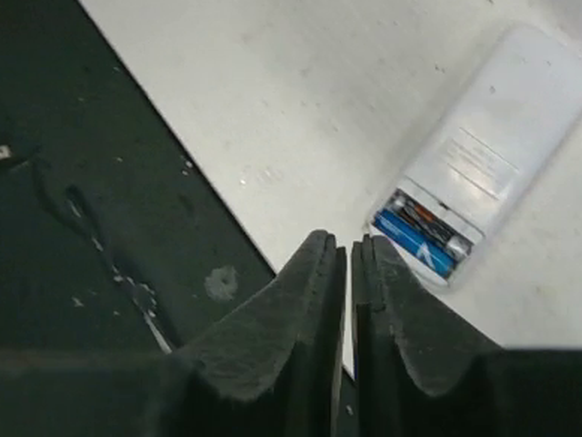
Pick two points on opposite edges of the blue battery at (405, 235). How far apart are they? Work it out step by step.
Physical span ≈ 4.4 cm
Edges: (377, 214), (452, 270)
Apparent span = sqrt((452 - 377)^2 + (270 - 214)^2) = 94 px
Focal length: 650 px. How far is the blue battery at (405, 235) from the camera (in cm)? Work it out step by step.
Depth = focal length * physical span / apparent span = 650 * 4.4 / 94 = 30.4 cm
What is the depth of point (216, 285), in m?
0.321
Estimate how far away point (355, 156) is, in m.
0.330
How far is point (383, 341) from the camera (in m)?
0.085
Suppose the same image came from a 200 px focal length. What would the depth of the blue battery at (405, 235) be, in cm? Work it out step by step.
Depth = focal length * physical span / apparent span = 200 * 4.4 / 94 = 9.4 cm
